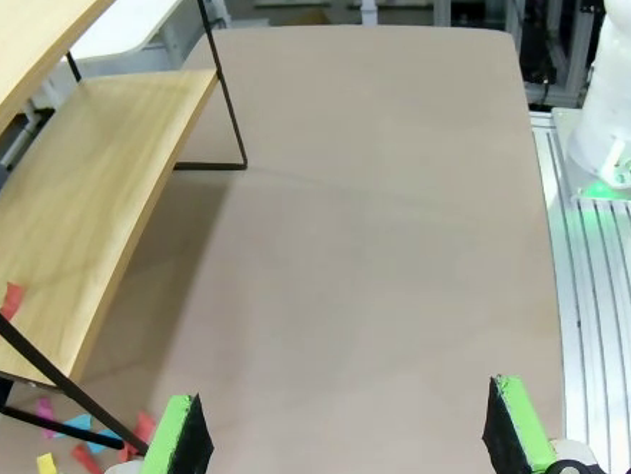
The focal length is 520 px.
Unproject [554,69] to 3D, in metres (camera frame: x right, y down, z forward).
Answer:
(1.040, -0.730, 2.023)

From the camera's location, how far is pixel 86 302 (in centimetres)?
38.9

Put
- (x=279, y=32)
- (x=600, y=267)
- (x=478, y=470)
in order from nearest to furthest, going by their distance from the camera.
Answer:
(x=478, y=470) → (x=600, y=267) → (x=279, y=32)

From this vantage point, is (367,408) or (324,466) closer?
(324,466)

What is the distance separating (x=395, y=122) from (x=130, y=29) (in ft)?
2.29

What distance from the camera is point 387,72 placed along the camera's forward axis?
2.689ft

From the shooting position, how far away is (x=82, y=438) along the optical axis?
0.48 m

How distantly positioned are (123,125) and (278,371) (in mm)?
311

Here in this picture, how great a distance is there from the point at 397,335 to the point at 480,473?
16.4 cm

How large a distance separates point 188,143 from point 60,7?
16.19 inches

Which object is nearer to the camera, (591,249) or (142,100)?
(142,100)

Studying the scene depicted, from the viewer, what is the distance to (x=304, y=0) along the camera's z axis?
291.8 cm

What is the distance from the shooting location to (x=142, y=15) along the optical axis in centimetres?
111.0

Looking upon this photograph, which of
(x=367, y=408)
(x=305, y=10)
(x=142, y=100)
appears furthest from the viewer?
(x=305, y=10)

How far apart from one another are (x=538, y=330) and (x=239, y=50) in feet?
2.34

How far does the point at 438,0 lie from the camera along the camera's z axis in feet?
5.85

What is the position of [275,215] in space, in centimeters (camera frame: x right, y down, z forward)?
(-4.9, -2.7, 64.4)

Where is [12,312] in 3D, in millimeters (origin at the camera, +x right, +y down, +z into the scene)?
(-260, 64, 390)

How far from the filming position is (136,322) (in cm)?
56.5

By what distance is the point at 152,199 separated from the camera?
46.4 cm

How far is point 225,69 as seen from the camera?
884 mm

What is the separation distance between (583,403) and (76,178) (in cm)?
64.9

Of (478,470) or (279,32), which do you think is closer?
(478,470)
